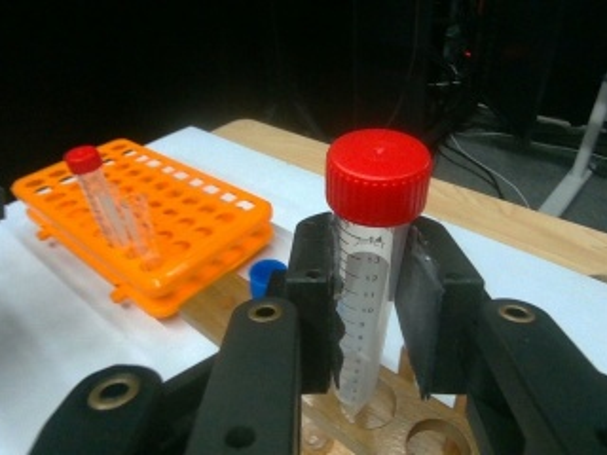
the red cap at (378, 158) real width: 17 mm
